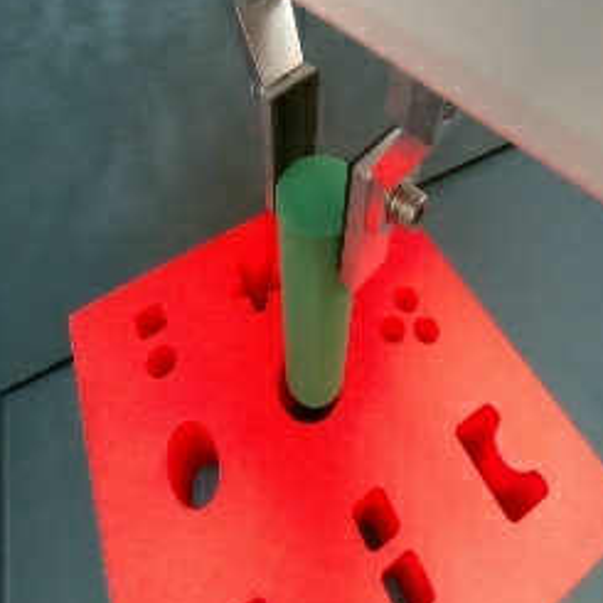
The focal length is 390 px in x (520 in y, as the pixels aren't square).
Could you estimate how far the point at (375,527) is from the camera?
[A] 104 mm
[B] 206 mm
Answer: [B]
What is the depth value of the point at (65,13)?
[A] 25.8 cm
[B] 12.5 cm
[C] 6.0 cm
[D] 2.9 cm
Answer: [A]
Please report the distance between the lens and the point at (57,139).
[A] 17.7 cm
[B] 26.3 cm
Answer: [B]
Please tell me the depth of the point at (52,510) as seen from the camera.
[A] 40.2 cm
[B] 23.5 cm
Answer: [B]
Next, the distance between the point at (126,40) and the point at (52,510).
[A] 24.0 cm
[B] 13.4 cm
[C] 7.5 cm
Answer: [A]
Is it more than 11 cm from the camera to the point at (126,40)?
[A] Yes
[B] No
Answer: [A]
